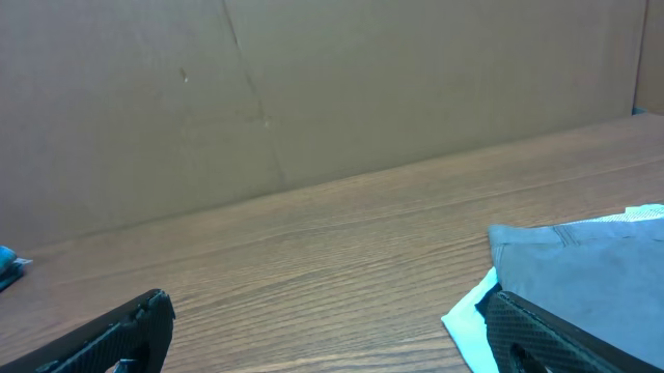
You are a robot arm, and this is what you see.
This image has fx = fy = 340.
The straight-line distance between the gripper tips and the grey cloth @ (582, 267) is 13 inches.
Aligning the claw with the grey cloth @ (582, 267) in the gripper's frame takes 9 inches to the right and 5 inches down.
